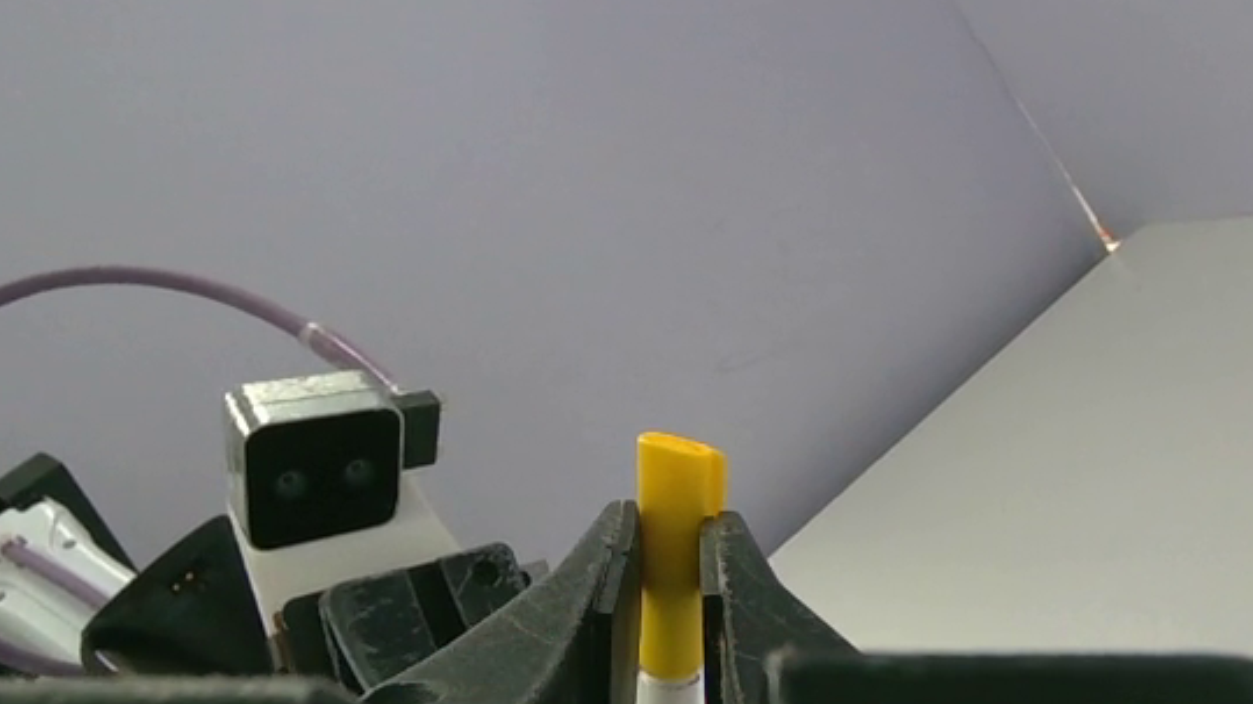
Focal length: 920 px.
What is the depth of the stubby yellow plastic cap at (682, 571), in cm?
15.3
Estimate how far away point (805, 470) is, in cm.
86.4
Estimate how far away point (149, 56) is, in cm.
66.5
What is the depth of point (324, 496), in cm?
25.3
